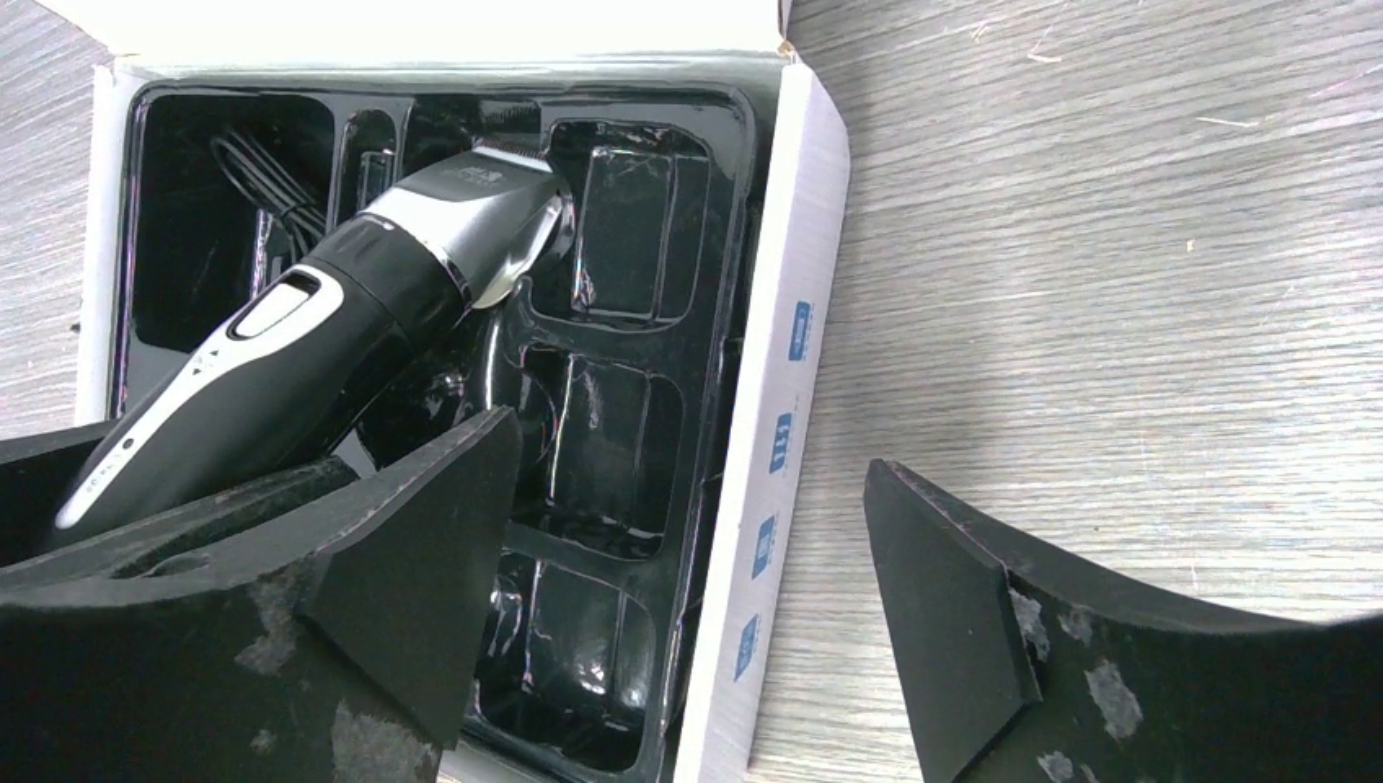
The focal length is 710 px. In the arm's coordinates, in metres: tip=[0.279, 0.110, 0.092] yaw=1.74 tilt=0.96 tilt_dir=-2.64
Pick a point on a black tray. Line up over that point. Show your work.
Black tray: pixel (602, 351)
Where the gripper would land: (721, 464)
Error right in the image ≈ -0.039 m
Error up in the image ≈ 0.029 m
Image right, in the arm's axes = (cos(yaw), sin(yaw)) = (cos(1.74), sin(1.74)) = (-0.168, 0.986)
Image up, in the arm's axes = (-sin(yaw), cos(yaw)) = (-0.986, -0.168)
Move = error right × image right + error up × image up = -0.039 × (-0.168, 0.986) + 0.029 × (-0.986, -0.168) = (-0.022, -0.043) m
Target = tip + move = (0.279, 0.110) + (-0.022, -0.043) = (0.257, 0.067) m
Distance to move = √((-0.022)² + (-0.043)²) = 0.048 m
Lined up before the move (within 0.02 m)? 0.048 ≥ 0.02, so no
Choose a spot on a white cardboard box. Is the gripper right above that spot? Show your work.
White cardboard box: pixel (405, 39)
Where the gripper would land: (721, 464)
Error right in the image ≈ -0.096 m
Error up in the image ≈ 0.120 m
Image right, in the arm's axes = (cos(yaw), sin(yaw)) = (cos(1.74), sin(1.74)) = (-0.168, 0.986)
Image up, in the arm's axes = (-sin(yaw), cos(yaw)) = (-0.986, -0.168)
Move = error right × image right + error up × image up = -0.096 × (-0.168, 0.986) + 0.120 × (-0.986, -0.168) = (-0.102, -0.115) m
Target = tip + move = (0.279, 0.110) + (-0.102, -0.115) = (0.177, -0.005) m
Distance to move = √((-0.102)² + (-0.115)²) = 0.154 m
Lined up (within 0.02 m)? 0.154 ≥ 0.02, so no
